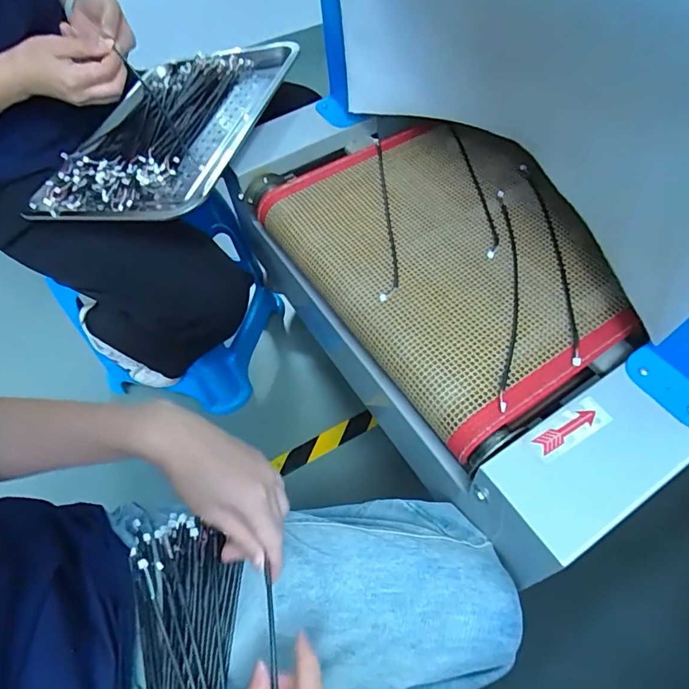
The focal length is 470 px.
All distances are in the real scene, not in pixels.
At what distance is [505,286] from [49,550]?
45.9cm

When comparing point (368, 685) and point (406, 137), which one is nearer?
point (368, 685)

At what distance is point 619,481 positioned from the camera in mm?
345

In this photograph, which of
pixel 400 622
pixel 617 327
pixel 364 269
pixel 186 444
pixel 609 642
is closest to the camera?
pixel 186 444

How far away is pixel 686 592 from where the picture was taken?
2.827 feet

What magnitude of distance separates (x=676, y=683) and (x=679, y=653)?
0.155 feet

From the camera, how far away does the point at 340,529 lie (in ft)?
1.398

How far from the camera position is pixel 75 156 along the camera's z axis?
2.224 feet

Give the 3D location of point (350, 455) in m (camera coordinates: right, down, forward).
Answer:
(0.013, 0.235, 1.007)

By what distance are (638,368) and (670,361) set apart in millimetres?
25

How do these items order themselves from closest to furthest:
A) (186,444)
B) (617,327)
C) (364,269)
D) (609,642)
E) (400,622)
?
(186,444) < (400,622) < (617,327) < (364,269) < (609,642)

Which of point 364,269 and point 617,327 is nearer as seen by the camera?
point 617,327

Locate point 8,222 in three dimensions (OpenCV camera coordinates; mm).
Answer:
(-477, -175, 666)

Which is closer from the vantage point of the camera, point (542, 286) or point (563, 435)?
point (563, 435)

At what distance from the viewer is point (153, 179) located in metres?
0.611

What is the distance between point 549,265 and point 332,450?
666mm

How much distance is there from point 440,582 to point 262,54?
2.554ft

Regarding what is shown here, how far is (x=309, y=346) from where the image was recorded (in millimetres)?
1145

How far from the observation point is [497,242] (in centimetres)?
49.7

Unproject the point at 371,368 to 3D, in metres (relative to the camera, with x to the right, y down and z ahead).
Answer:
(0.029, 0.025, 0.494)

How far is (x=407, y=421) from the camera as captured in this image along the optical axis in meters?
0.472

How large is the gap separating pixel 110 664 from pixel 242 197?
1.677 feet

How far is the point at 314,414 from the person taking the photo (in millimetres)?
1163
